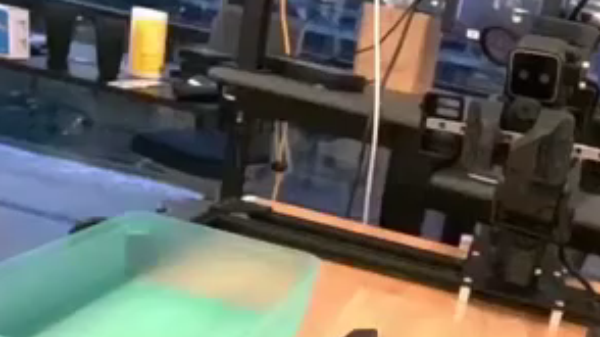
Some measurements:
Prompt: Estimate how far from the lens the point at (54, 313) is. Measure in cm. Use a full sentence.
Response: Measured from the camera, the point at (54, 313) is 55.0 cm away.

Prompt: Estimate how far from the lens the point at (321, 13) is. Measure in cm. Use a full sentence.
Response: Measured from the camera, the point at (321, 13) is 332.7 cm away.

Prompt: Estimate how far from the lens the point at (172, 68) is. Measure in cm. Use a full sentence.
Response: Measured from the camera, the point at (172, 68) is 244.0 cm away.

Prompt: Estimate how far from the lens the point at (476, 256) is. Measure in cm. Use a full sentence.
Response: Measured from the camera, the point at (476, 256) is 77.1 cm away.

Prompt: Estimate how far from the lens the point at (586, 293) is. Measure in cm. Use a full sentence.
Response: Measured from the camera, the point at (586, 293) is 73.5 cm away.

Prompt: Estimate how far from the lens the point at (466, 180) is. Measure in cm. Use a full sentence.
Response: Measured from the camera, the point at (466, 180) is 103.5 cm away.

